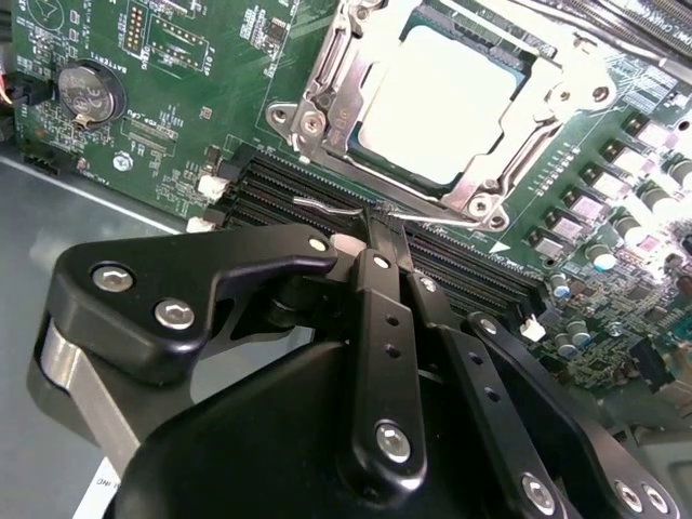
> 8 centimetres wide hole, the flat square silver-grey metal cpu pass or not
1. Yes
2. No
1
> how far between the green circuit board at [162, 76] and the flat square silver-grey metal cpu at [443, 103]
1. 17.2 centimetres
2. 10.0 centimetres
2
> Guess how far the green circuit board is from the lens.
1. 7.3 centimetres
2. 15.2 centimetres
2
